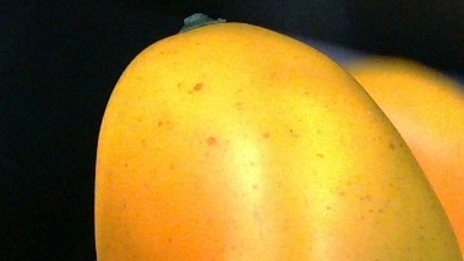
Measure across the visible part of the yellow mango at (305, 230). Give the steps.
Physical size ≈ 5.7 cm
Endpoints: (94, 230), (452, 230)
Size in pixels = 452 − 94 = 358 px
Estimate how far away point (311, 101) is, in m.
0.07
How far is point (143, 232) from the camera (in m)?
0.07
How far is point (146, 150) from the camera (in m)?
0.07
